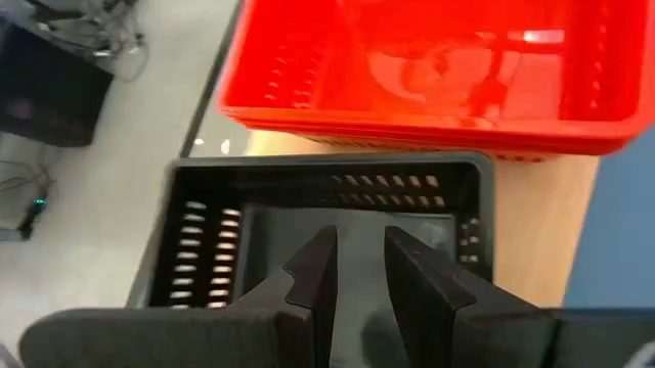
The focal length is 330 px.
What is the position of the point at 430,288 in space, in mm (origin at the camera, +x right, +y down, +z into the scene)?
(20, 21, 67)

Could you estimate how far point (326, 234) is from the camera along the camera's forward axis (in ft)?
0.326

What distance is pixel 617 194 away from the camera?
7.00 inches

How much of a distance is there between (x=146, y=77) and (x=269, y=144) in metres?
1.844

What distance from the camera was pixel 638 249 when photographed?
16.9 cm

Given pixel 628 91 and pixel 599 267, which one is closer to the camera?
pixel 628 91

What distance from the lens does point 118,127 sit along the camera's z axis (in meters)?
1.733

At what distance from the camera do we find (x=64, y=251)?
1684mm

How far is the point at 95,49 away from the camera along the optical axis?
1.905m

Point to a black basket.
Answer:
[328,173]

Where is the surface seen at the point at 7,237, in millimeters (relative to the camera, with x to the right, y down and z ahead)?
(-1777, 278, 1808)

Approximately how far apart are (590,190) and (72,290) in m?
2.053

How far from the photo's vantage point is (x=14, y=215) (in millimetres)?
1919

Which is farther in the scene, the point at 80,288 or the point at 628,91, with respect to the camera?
the point at 80,288

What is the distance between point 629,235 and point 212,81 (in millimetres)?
1609

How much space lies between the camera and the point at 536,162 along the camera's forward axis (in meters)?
0.159

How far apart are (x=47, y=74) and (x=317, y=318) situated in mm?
2112

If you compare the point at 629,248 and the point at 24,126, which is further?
the point at 24,126
